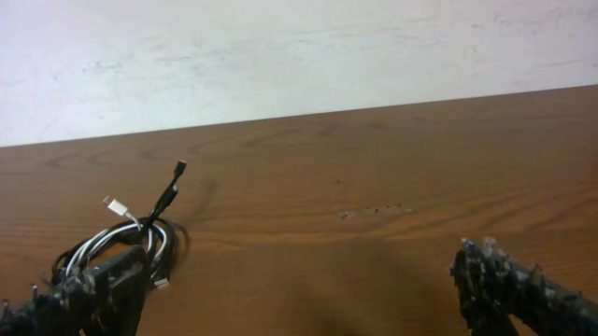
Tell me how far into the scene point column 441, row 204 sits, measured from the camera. Around 343 millimeters.
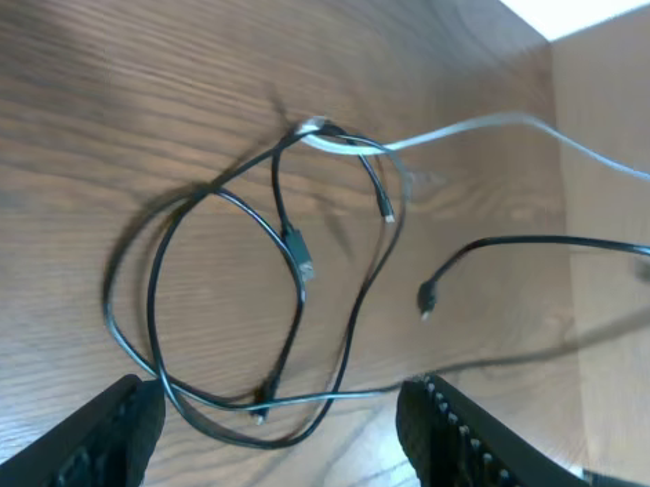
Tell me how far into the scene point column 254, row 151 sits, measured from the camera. Around 341 millimeters.
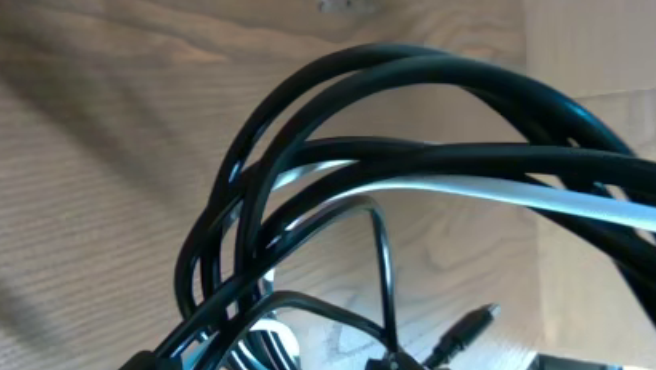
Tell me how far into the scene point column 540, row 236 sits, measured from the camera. Around 875 millimeters.
